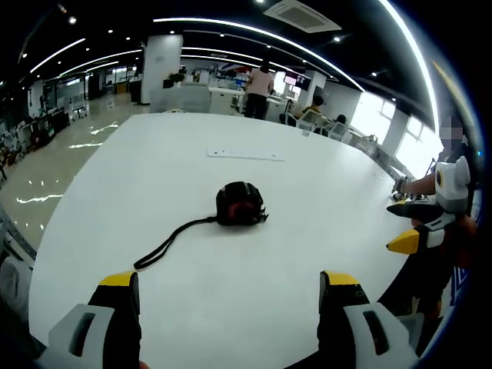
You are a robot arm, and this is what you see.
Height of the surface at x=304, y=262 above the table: 0.0cm
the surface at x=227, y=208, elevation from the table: 5.3cm
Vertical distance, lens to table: 25.7cm
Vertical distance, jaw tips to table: 14.1cm
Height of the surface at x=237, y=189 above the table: 8.3cm
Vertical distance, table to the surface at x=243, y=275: 0.0cm
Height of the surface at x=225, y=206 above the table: 5.6cm
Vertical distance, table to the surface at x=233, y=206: 5.9cm
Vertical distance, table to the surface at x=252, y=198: 7.5cm
